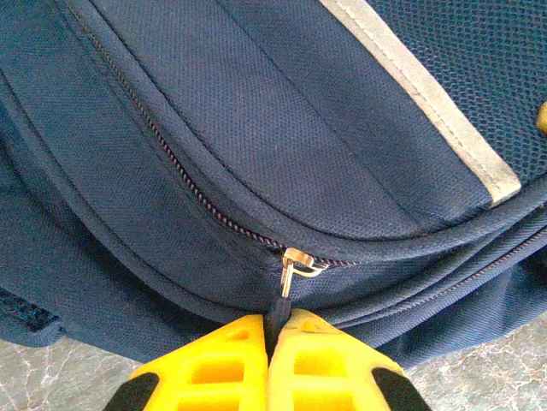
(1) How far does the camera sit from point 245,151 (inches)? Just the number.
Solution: 3.1
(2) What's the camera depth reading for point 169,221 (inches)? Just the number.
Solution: 3.8
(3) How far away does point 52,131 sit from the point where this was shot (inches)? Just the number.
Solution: 4.1
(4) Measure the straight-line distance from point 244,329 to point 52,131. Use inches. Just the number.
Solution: 3.3
